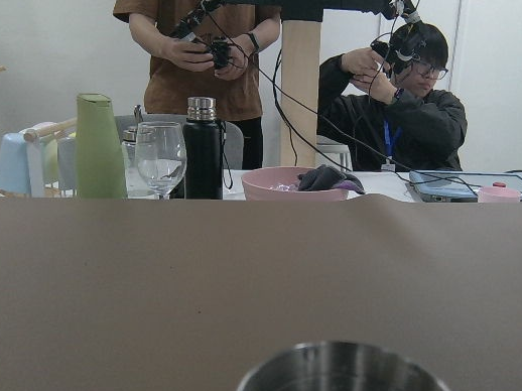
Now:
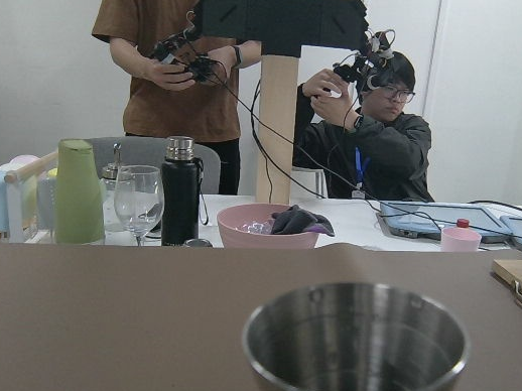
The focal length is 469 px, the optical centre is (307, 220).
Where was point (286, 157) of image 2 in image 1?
[310, 127]
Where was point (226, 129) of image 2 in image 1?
[247, 107]
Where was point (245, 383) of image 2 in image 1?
[276, 312]
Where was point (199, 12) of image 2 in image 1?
out of view
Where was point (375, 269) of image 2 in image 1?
[410, 216]
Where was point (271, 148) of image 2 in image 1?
[294, 118]
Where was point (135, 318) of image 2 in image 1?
[157, 258]
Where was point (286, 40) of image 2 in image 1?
[307, 4]
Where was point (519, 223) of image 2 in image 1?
out of view
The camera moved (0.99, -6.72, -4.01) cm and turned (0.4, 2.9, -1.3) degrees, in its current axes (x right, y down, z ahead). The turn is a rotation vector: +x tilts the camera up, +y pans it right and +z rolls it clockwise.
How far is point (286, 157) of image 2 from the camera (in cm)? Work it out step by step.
Match in image 1: (310, 127)
Lens distortion: small
With the camera's turn undone = (310, 127) rotated by (-0.4, -2.9, 1.3) degrees = (288, 130)
Parallax in y = 130 - 157 = -27 px
Pixels from centre = 130 - 220 = -90 px
Depth = (focal length * move down - pixels from centre * move ahead) / parallax = (469 * (-6.72) - (-90) * (-4.01)) / (-27) = (-3151.68 - 360.9) / (-27) = -3512.58 / (-27) = 130.1 cm
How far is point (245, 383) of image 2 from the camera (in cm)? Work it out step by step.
Match in image 1: (276, 312)
Lens distortion: small
With the camera's turn undone = (276, 312) rotated by (-0.4, -2.9, 1.3) degrees = (250, 315)
Parallax in y = 315 - 383 = -68 px
Pixels from centre = 315 - 220 = 95 px
Depth = (focal length * move down - pixels from centre * move ahead) / parallax = (469 * (-6.72) - 95 * (-4.01)) / (-68) = (-3151.68 - (-380.95)) / (-68) = -2770.73 / (-68) = 40.7 cm
